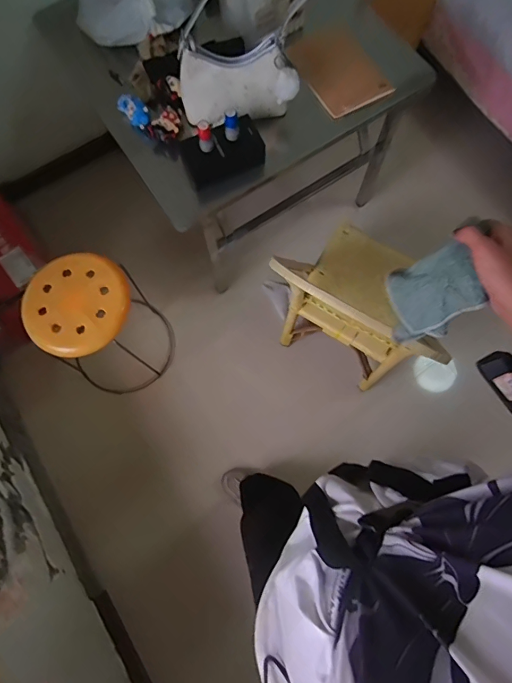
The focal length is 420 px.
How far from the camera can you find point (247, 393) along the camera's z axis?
149.8 cm

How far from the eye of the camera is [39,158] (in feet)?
4.893

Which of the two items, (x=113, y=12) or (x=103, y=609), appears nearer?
(x=113, y=12)

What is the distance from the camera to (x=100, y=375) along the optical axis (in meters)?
1.408

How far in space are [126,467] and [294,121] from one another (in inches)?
49.05

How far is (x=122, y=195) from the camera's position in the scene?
1.616 m

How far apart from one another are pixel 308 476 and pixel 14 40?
1.701 metres

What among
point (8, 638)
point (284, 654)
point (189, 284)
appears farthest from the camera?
point (189, 284)

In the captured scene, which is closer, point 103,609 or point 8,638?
point 8,638

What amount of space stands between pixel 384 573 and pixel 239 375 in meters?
1.173

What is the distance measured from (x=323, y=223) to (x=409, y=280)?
3.235 feet

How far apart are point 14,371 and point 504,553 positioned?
1472mm

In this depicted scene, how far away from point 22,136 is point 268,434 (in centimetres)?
133.1

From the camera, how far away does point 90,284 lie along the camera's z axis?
1070mm

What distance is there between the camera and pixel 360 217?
4.842 feet

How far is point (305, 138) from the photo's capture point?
1.226 metres

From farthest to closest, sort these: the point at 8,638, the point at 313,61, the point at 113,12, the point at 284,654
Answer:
1. the point at 313,61
2. the point at 113,12
3. the point at 8,638
4. the point at 284,654

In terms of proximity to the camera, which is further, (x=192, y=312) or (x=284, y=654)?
(x=192, y=312)

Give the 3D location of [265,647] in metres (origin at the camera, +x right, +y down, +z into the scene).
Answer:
(0.011, 0.370, 0.511)

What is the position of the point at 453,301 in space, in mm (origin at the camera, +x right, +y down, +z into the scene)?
(238, -48, 508)

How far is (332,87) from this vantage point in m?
1.195

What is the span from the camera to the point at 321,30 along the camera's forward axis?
1082 mm

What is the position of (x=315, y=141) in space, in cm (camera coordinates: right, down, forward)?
(17.2, -58.4, 123.2)
